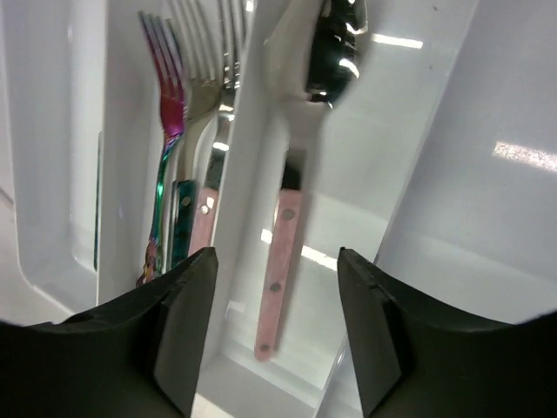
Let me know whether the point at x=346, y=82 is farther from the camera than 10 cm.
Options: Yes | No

Yes

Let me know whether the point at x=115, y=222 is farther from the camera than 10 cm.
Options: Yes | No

Yes

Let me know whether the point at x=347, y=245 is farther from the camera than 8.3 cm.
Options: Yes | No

Yes

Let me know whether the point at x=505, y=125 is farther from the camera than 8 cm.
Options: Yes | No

Yes

